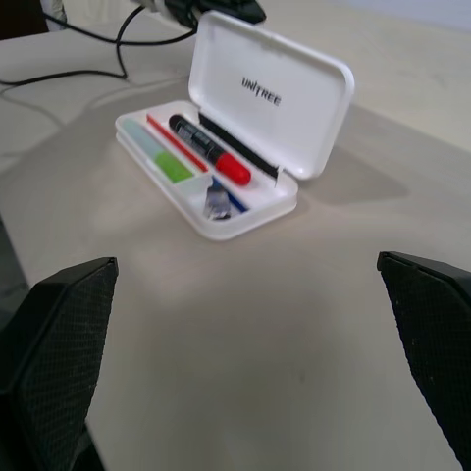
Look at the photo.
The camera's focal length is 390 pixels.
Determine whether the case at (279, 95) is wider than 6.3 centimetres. yes
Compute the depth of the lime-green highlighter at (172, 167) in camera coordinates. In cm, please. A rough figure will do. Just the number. 33
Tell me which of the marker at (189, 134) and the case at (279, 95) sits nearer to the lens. case
